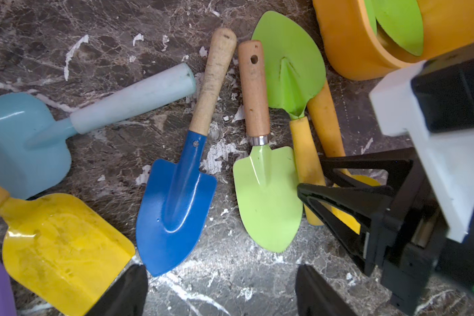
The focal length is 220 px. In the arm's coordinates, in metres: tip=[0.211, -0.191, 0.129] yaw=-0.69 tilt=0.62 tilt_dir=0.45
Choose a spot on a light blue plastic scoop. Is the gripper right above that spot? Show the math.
Light blue plastic scoop: at (4, 134)
Spot straight below the gripper: (185, 220)
Gap right in the picture ≈ -0.138 m
Gap up in the picture ≈ 0.069 m
Picture right, in the arm's axes = (cos(yaw), sin(yaw)) = (cos(-0.69), sin(-0.69)) = (0.771, -0.637)
Picture up, in the arm's axes = (-sin(yaw), cos(yaw)) = (0.637, 0.771)
Move = gap right × picture right + gap up × picture up = -0.138 × (0.771, -0.637) + 0.069 × (0.637, 0.771) = (-0.062, 0.141) m
Goal = tip + move = (0.211, -0.191) + (-0.062, 0.141) = (0.149, -0.050) m
Length of the move = √((-0.062)² + 0.141²) = 0.154 m
Lined up (within 0.02 m)? 0.154 ≥ 0.02, so no
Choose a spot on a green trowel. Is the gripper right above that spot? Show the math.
Green trowel: at (266, 181)
Spot straight below the gripper: (185, 220)
Gap right in the picture ≈ 0.080 m
Gap up in the picture ≈ 0.031 m
Picture right, in the arm's axes = (cos(yaw), sin(yaw)) = (cos(-0.69), sin(-0.69)) = (0.771, -0.637)
Picture up, in the arm's axes = (-sin(yaw), cos(yaw)) = (0.637, 0.771)
Move = gap right × picture right + gap up × picture up = 0.080 × (0.771, -0.637) + 0.031 × (0.637, 0.771) = (0.081, -0.027) m
Goal = tip + move = (0.211, -0.191) + (0.081, -0.027) = (0.292, -0.218) m
Length of the move = √(0.081² + (-0.027)²) = 0.085 m
Lined up (within 0.02 m)? 0.085 ≥ 0.02, so no
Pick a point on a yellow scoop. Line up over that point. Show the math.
Yellow scoop: at (66, 254)
Spot straight below the gripper: (185, 220)
Gap right in the picture ≈ -0.095 m
Gap up in the picture ≈ -0.021 m
Picture right, in the arm's axes = (cos(yaw), sin(yaw)) = (cos(-0.69), sin(-0.69)) = (0.771, -0.637)
Picture up, in the arm's axes = (-sin(yaw), cos(yaw)) = (0.637, 0.771)
Move = gap right × picture right + gap up × picture up = -0.095 × (0.771, -0.637) + (-0.021) × (0.637, 0.771) = (-0.087, 0.044) m
Goal = tip + move = (0.211, -0.191) + (-0.087, 0.044) = (0.124, -0.147) m
Length of the move = √((-0.087)² + 0.044²) = 0.097 m
Lined up before the move (within 0.02 m)? 0.097 ≥ 0.02, so no
